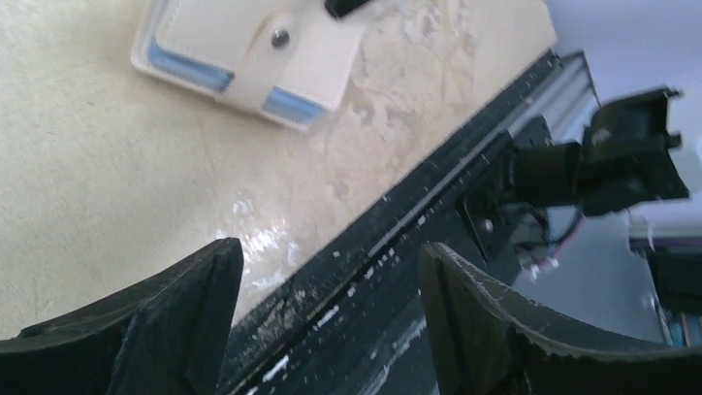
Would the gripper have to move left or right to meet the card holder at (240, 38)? My answer: left.
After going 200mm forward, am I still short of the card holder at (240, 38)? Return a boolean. false
